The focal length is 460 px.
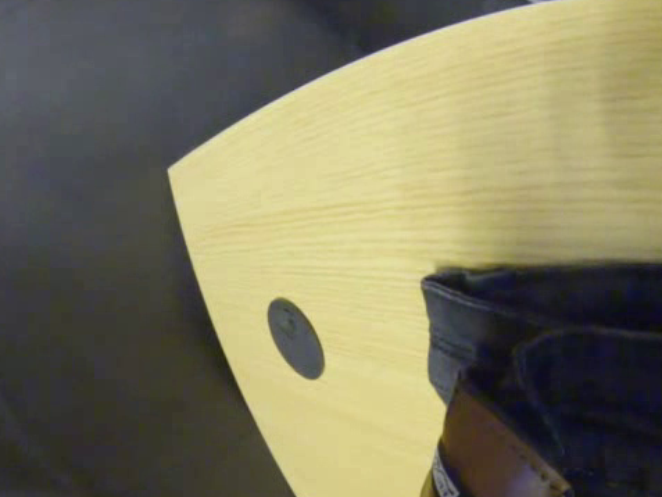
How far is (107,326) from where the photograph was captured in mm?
311

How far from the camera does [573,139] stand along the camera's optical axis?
0.115 m

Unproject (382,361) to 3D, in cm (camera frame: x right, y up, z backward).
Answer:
(2.4, -6.1, -20.8)

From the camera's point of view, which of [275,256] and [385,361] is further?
[275,256]

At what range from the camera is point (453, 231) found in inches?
6.22

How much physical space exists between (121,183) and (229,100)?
0.117 m

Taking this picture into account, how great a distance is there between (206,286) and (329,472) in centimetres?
18.8

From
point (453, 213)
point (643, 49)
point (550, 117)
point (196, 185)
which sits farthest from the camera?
point (196, 185)

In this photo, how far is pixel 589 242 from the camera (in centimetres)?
11.8

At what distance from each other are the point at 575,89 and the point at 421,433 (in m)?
0.187

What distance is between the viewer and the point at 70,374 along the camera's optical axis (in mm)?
285

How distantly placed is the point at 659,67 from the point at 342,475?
32.4cm

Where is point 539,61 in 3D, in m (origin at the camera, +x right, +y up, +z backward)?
(0.057, 0.070, -0.118)

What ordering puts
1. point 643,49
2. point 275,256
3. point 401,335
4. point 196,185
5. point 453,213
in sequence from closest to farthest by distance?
point 643,49, point 453,213, point 401,335, point 275,256, point 196,185

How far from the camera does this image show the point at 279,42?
0.381 metres

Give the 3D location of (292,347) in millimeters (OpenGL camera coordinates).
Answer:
(-25, -68, -270)

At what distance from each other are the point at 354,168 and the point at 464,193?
0.056 metres

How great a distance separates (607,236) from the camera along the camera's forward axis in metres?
0.113

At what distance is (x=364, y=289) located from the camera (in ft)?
0.670

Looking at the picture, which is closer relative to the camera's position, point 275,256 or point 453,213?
point 453,213

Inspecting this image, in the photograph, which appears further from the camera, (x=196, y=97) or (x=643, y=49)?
(x=196, y=97)

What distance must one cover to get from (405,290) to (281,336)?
0.393 feet

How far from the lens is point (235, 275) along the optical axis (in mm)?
299
